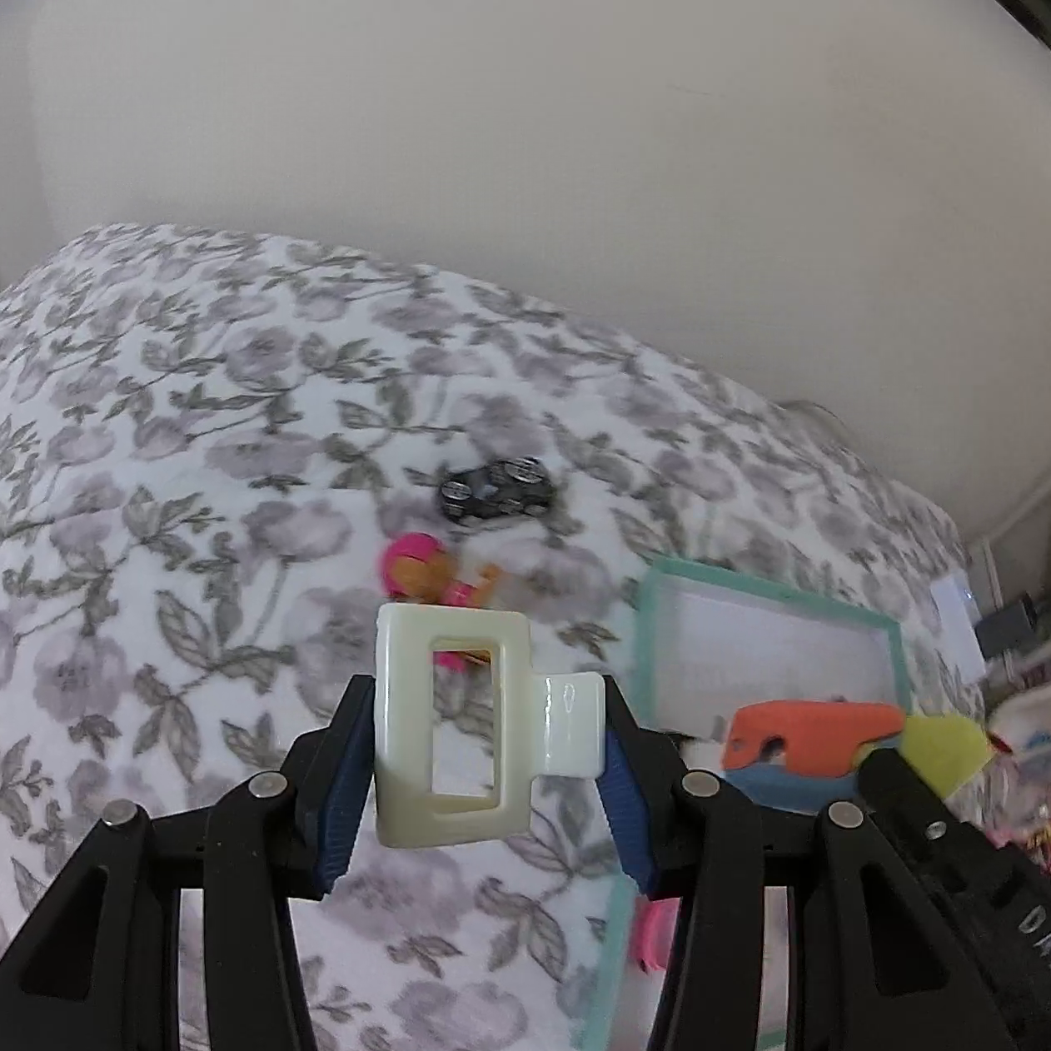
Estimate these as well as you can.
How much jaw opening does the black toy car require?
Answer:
That'd be about 3.4 cm.
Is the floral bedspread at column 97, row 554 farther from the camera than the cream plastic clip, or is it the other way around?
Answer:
Farther: the floral bedspread
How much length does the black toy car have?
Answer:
Around 7.0 cm, longest side.
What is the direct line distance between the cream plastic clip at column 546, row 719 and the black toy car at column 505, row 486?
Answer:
About 20.8 cm.
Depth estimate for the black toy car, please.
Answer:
Looks like 30.2 cm.
